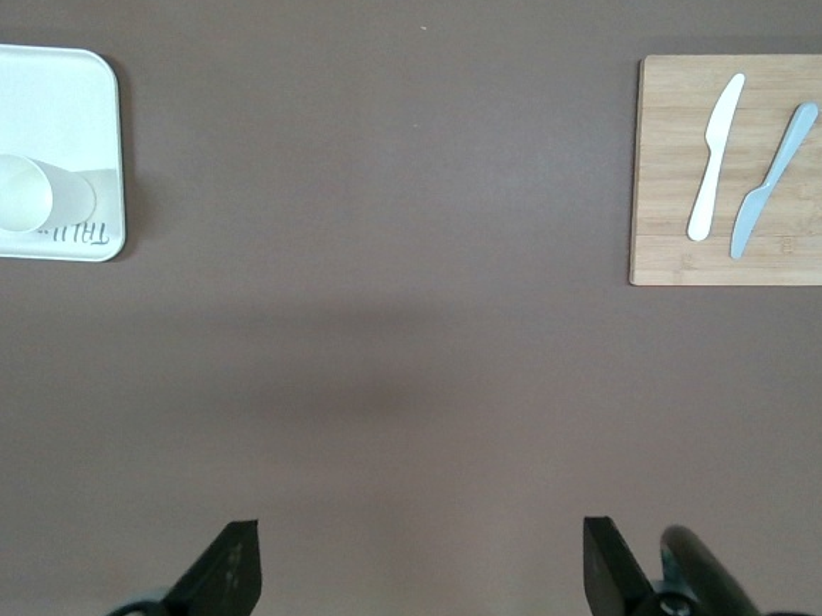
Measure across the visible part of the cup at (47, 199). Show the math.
Physical span ≈ 6.3 cm
Endpoints: (47, 163), (47, 227)
Apparent span = 227 - 163 = 64 px
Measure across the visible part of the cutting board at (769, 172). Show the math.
Physical span ≈ 24.1 cm
Endpoints: (769, 56), (769, 284)
Apparent span = 284 - 56 = 228 px
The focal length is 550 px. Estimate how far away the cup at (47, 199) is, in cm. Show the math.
Distance = focal length × physical span / apparent span = 550 × 6.3 / 64 = 54.1 cm
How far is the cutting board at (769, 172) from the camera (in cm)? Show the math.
Distance = focal length × physical span / apparent span = 550 × 24.1 / 228 = 58.1 cm
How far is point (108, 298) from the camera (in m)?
0.62
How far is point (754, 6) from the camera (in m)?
0.57
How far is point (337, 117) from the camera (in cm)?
58.9
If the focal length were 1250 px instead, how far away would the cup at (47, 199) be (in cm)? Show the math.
Distance = focal length × physical span / apparent span = 1250 × 6.3 / 64 = 123.0 cm
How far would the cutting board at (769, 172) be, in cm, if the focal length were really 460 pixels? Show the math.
Distance = focal length × physical span / apparent span = 460 × 24.1 / 228 = 48.6 cm
